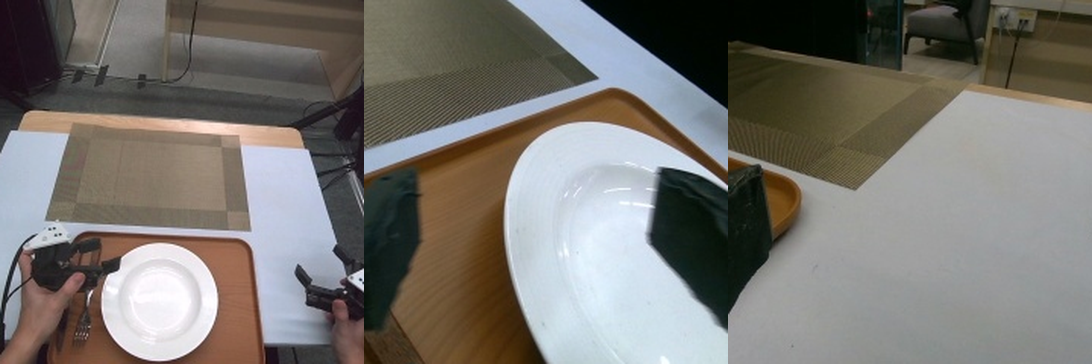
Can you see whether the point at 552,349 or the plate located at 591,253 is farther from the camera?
The plate located at 591,253.
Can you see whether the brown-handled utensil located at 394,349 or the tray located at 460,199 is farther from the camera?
The tray.
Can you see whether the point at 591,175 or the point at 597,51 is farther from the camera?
The point at 597,51.
